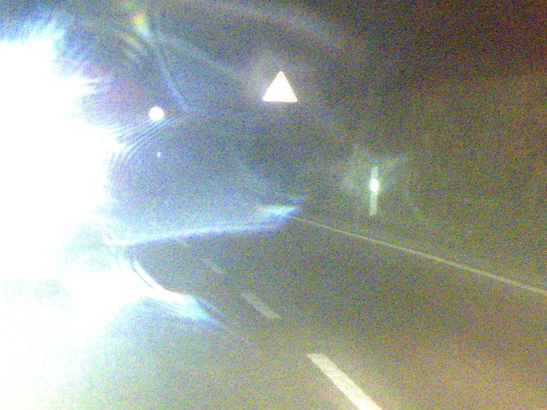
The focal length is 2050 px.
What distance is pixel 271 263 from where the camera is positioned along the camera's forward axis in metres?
50.6

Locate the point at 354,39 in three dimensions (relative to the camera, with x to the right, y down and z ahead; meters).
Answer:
(1.98, -4.04, 50.30)

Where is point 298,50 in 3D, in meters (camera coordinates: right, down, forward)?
(0.62, -3.77, 50.38)

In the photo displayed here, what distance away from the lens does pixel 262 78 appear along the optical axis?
5038cm

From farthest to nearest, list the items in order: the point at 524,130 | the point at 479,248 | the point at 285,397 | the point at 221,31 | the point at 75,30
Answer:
the point at 221,31
the point at 75,30
the point at 524,130
the point at 479,248
the point at 285,397

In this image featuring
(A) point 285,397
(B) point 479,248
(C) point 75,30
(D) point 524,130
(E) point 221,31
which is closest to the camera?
(A) point 285,397

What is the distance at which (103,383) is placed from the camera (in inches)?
511

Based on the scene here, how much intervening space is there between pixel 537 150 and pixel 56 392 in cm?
1681

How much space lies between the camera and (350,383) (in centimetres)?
1320

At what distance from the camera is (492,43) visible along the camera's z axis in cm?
4836

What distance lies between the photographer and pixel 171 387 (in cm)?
1291

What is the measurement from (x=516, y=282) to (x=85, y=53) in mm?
10686

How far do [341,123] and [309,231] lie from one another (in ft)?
9.02

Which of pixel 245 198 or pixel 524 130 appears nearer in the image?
pixel 524 130

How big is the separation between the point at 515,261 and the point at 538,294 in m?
3.74

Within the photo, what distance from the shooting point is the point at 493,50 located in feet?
159

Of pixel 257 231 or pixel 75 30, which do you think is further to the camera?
pixel 257 231

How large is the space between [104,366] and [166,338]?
2.55 metres

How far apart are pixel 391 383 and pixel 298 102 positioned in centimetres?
3726

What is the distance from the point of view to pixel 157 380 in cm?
1312

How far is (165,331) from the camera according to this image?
1659cm

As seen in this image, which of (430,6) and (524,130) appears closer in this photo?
(524,130)

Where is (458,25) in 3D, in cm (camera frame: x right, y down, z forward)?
(454, -439, 5072)
